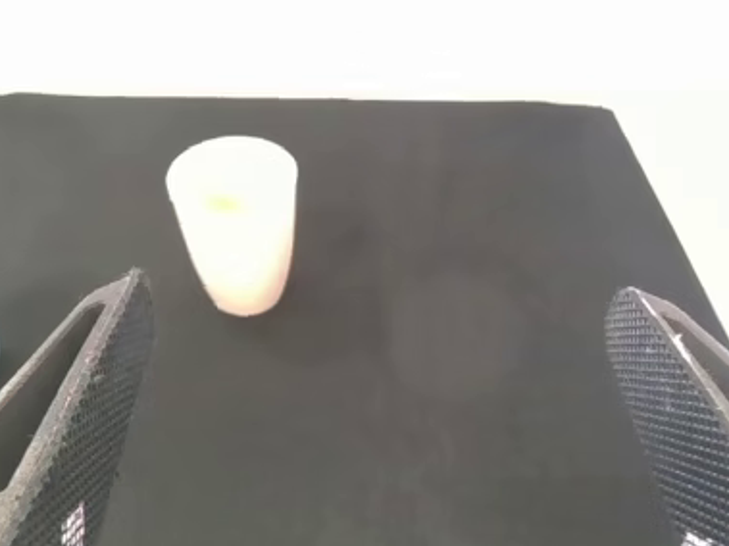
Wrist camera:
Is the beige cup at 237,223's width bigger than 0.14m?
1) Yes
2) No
2)
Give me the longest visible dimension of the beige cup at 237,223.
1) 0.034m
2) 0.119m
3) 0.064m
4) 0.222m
2)
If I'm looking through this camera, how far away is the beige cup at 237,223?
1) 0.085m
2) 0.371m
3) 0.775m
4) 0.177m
2)
